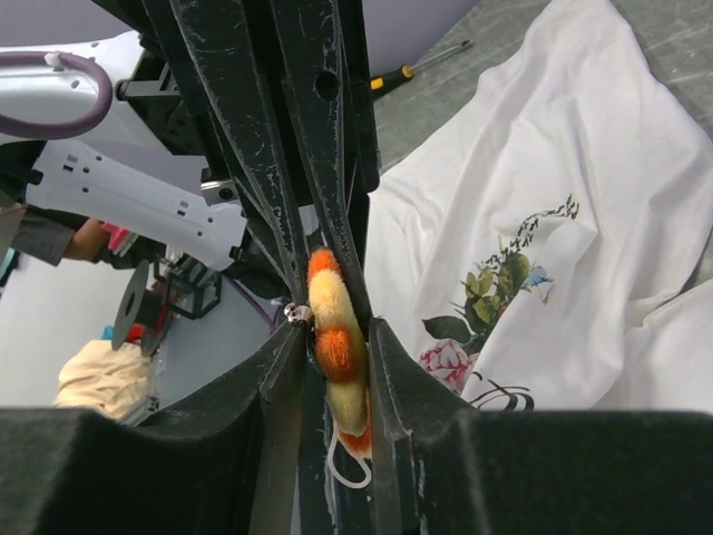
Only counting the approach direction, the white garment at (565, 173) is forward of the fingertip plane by 10in.
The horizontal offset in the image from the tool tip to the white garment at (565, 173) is 7in right.
